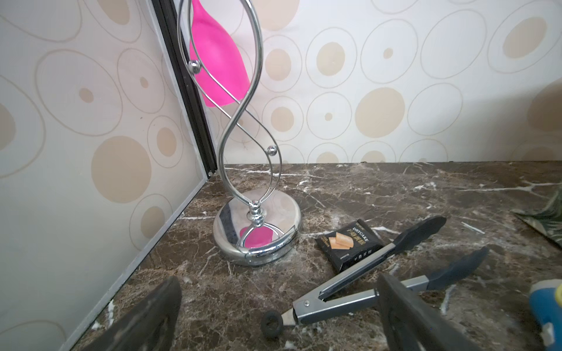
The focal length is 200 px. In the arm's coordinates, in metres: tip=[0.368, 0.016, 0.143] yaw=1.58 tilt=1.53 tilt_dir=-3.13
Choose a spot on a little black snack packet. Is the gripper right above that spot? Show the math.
Little black snack packet: pixel (350, 243)
Spot straight below the gripper: below the image
Error right in the image ≈ 0.086 m
Error up in the image ≈ 0.129 m
Image right, in the arm's axes = (cos(yaw), sin(yaw)) = (cos(1.58), sin(1.58)) = (-0.009, 1.000)
Image up, in the arm's axes = (-sin(yaw), cos(yaw)) = (-1.000, -0.009)
Move = error right × image right + error up × image up = 0.086 × (-0.009, 1.000) + 0.129 × (-1.000, -0.009) = (-0.130, 0.085) m
Goal = tip + move = (0.368, 0.016) + (-0.130, 0.085) = (0.238, 0.101) m
Length of the move = √((-0.130)² + 0.085²) = 0.155 m
Lined up (within 0.02 m)? 0.155 ≥ 0.02, so no
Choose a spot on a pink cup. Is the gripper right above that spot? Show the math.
Pink cup: pixel (213, 60)
Spot straight below the gripper: below the image
Error right in the image ≈ -0.084 m
Error up in the image ≈ 0.257 m
Image right, in the arm's axes = (cos(yaw), sin(yaw)) = (cos(1.58), sin(1.58)) = (-0.009, 1.000)
Image up, in the arm's axes = (-sin(yaw), cos(yaw)) = (-1.000, -0.009)
Move = error right × image right + error up × image up = -0.084 × (-0.009, 1.000) + 0.257 × (-1.000, -0.009) = (-0.256, -0.086) m
Goal = tip + move = (0.368, 0.016) + (-0.256, -0.086) = (0.112, -0.070) m
Length of the move = √((-0.256)² + (-0.086)²) = 0.270 m
Lined up (within 0.02 m)? 0.270 ≥ 0.02, so no
